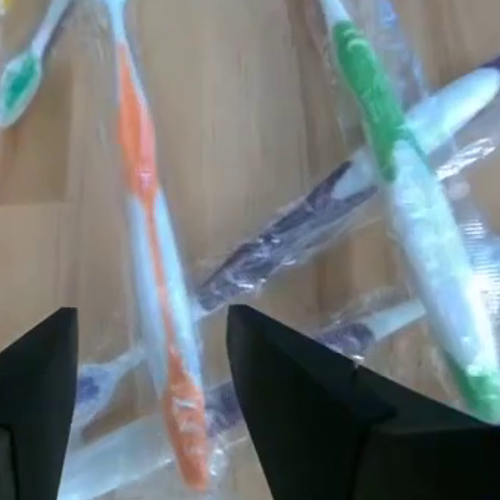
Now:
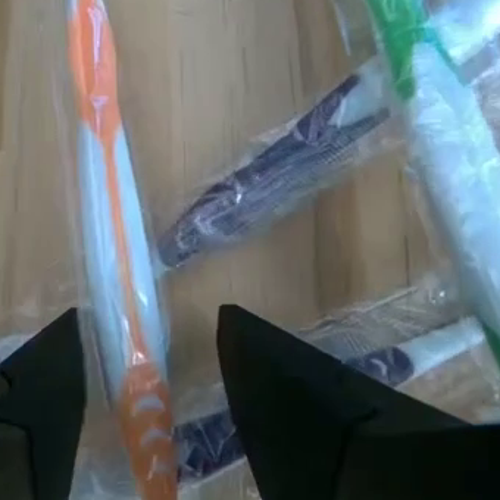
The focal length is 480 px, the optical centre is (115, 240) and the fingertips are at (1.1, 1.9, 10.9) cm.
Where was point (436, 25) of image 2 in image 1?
[411, 127]
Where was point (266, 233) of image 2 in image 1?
[284, 281]
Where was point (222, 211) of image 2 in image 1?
[249, 266]
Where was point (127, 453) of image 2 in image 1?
[167, 441]
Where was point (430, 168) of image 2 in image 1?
[406, 236]
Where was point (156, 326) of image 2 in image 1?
[193, 355]
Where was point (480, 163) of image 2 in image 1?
[442, 234]
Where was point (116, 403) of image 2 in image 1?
[160, 401]
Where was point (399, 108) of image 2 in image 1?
[384, 188]
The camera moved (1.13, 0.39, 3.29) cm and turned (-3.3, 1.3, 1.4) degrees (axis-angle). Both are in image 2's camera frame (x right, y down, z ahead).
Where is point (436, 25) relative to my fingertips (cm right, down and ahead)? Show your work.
Match in image 1: (411, 127)
Lens distortion: small
With the camera's turn undone = (411, 127) rotated by (3.3, -1.3, -1.4) degrees = (397, 92)
Shift in y = 92 − 25 = 67 px
Pixels from centre = 92 − 240 = -148 px
Depth = (focal length × move down − pixels from centre × move ahead) / shift = (480 × 0.39 − (-148) × 3.29) / 67 = (187.2 − (-486.92)) / 67 = 674.12 / 67 = 10.1 cm
Right of the camera = (x − centre x) × depth / focal length = (436 − 115) × 10.1 / 480 = 6.8 cm
Down from the camera = (y − centre y) × depth / focal length = (25 − 240) × 10.1 / 480 = -4.5 cm
From the fingertips = (right, down, depth) − fingertips = (6.8, -4.5, 10.1) − (1.1, 1.9, 10.9) = (5.7, -6.4, -0.8) cm
Between the fingers? no
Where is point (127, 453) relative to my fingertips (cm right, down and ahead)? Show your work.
Match in image 1: (167, 441)
Lens distortion: small
With the camera's turn undone = (167, 441) rotated by (3.3, -1.3, -1.4) degrees = (159, 408)
Shift in y = 408 − 453 = -45 px
Pixels from centre = 408 − 240 = 168 px
Depth = (focal length × move down − pixels from centre × move ahead) / shift = (480 × 0.39 − 168 × 3.29) / (-45) = (187.2 − 552.72) / (-45) = -365.52 / (-45) = 8.1 cm
Right of the camera = (x − centre x) × depth / focal length = (127 − 115) × 8.1 / 480 = 0.2 cm
Down from the camera = (y − centre y) × depth / focal length = (453 − 240) × 8.1 / 480 = 3.6 cm
From the fingertips = (right, down, depth) − fingertips = (0.2, 3.6, 8.1) − (1.1, 1.9, 10.9) = (-0.9, 1.7, -2.8) cm
Between the fingers? maybe
